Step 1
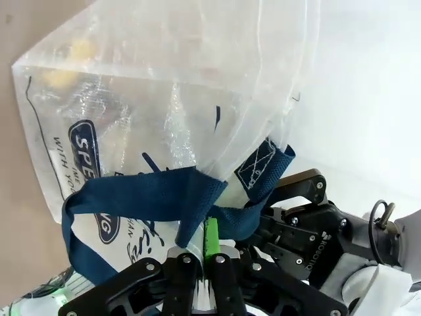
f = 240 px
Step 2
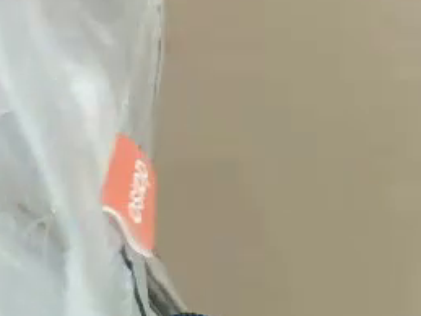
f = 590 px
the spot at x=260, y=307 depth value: 578 millimetres
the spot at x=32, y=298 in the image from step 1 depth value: 407 millimetres
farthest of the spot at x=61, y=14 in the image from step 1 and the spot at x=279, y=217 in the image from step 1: The spot at x=61, y=14 in the image from step 1
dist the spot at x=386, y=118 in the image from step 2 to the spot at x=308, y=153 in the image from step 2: 115 millimetres
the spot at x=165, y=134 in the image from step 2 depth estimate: 511 millimetres
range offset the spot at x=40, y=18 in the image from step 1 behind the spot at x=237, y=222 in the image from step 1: 54 millimetres
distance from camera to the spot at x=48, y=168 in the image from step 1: 268 millimetres
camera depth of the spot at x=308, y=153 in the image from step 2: 587 millimetres
